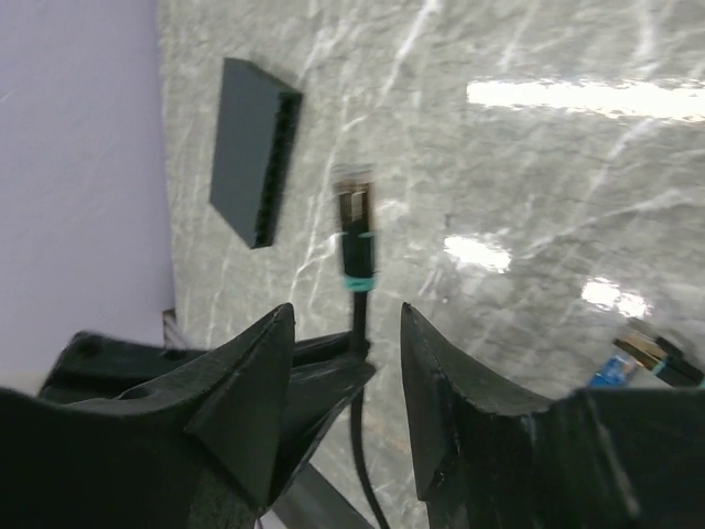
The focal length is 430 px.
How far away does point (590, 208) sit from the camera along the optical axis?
219 millimetres

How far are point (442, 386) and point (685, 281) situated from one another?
0.176 m

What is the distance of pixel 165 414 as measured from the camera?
0.056 meters

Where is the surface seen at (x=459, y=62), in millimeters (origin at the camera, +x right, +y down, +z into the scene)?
(60, -120, 258)

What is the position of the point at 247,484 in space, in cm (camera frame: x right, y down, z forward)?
(-2.4, 4.7, 9.0)

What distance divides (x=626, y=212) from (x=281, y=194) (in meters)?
0.298

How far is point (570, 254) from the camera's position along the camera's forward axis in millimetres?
230

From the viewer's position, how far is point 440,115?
0.275 metres

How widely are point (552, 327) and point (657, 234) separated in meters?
0.074

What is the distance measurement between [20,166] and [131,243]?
17.6 cm

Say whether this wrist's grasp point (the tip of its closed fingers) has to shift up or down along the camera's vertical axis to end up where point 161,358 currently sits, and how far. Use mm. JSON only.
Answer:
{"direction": "down", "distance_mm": 21}

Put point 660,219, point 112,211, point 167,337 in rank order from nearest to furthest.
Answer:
1. point 660,219
2. point 112,211
3. point 167,337

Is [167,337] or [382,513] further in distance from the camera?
[167,337]

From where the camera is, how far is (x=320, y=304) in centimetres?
40.9

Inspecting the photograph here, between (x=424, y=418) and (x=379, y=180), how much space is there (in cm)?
25.4

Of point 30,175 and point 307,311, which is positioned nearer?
point 307,311

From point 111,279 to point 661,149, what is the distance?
731 millimetres

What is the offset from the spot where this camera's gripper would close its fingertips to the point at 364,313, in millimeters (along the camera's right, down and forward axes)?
(7, 0, 8)

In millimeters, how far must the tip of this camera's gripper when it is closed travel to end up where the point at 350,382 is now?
36

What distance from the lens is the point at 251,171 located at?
1.341 feet

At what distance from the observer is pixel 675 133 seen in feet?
0.616

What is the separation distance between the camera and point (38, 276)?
61.8 centimetres

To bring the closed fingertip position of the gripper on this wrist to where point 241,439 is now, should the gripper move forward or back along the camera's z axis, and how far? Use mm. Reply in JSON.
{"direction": "back", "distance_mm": 63}

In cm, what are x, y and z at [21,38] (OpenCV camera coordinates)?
(-41.8, -27.6, 52.9)

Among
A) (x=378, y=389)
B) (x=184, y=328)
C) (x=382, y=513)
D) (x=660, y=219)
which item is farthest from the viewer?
(x=184, y=328)

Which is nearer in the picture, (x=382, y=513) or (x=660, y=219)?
(x=660, y=219)

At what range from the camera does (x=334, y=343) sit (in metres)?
0.173
